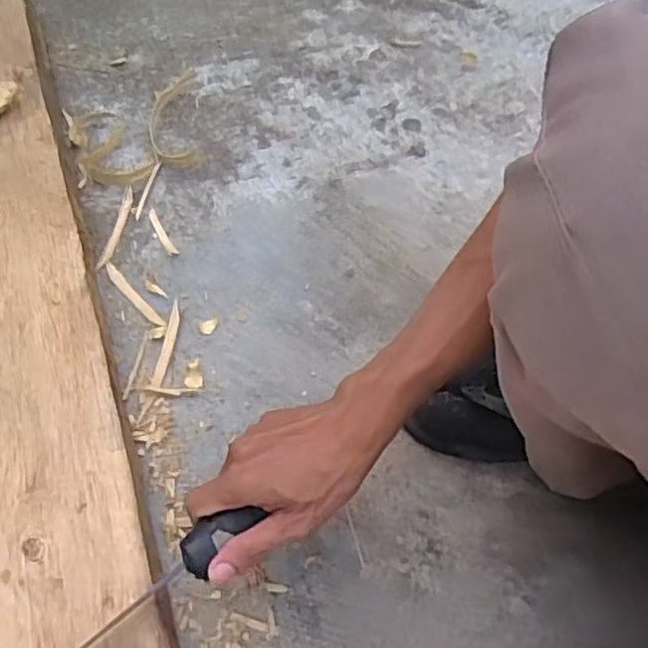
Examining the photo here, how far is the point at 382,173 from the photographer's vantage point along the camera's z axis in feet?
2.241

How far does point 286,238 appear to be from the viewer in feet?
2.132

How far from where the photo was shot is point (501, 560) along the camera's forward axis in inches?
20.45

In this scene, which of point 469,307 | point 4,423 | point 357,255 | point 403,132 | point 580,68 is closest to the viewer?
point 580,68

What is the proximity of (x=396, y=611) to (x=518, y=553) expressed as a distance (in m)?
0.103

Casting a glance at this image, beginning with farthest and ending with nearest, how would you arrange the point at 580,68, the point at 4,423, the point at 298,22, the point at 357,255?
the point at 298,22, the point at 357,255, the point at 4,423, the point at 580,68

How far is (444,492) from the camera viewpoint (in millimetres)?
543

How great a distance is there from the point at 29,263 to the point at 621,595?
1.776 feet

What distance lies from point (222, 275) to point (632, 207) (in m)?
0.504

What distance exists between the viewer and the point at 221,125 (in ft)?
2.347

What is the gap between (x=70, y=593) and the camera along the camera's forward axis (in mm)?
451

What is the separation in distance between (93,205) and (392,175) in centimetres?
31.4

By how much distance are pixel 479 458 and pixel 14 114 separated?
21.51 inches

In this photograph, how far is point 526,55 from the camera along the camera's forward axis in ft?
2.538

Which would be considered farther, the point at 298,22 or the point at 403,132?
the point at 298,22

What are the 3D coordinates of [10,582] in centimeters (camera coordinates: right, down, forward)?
(-21.6, 17.8, 45.1)

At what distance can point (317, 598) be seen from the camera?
1.652 ft

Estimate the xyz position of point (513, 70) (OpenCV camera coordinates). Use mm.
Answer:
(221, -298, 762)

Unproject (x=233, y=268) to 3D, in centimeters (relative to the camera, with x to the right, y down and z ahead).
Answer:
(-8.9, -5.5, 63.3)

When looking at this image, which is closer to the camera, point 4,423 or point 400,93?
point 4,423

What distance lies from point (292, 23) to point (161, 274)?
39.4 centimetres

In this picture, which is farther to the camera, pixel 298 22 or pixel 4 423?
pixel 298 22

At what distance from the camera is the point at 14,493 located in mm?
478
